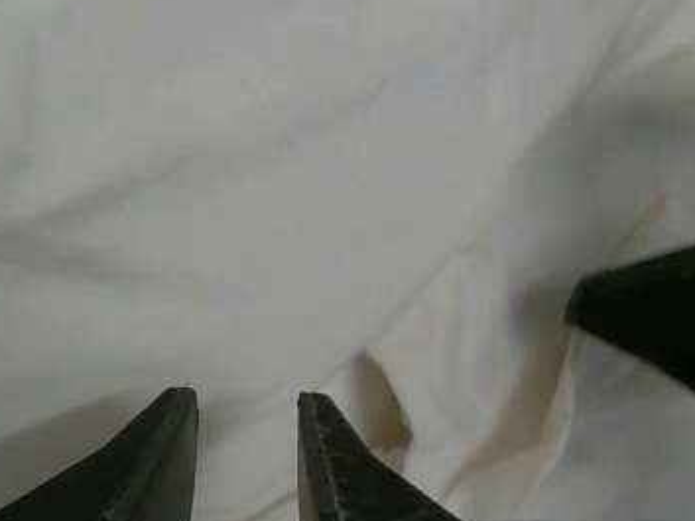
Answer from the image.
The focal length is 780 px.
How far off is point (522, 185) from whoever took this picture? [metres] It's about 0.257 m away.
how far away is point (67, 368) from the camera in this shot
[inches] It's roughly 6.1 in from the lens.
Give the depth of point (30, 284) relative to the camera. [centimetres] Around 14.8 cm.
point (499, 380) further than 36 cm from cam no
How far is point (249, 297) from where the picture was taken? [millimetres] 185 mm, roughly.
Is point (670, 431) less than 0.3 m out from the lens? no
